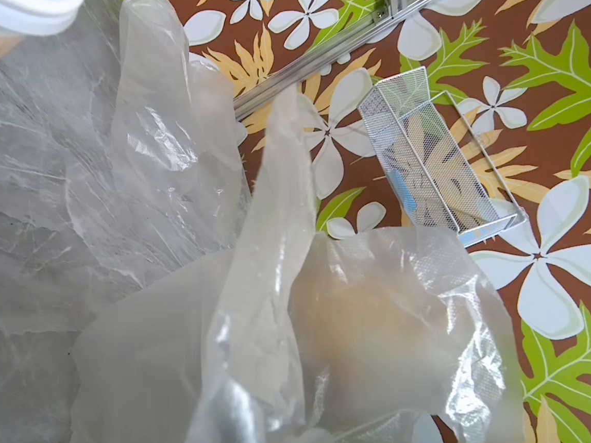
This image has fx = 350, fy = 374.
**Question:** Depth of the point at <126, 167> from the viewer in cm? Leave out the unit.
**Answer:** 37.1

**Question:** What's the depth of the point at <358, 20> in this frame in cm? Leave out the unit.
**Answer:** 78.1

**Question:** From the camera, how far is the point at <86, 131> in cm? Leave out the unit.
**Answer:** 33.0

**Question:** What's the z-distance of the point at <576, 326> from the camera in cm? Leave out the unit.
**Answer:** 59.0

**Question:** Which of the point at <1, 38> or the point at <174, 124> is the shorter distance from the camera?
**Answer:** point at <1, 38>

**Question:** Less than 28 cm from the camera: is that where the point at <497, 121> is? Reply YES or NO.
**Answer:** NO

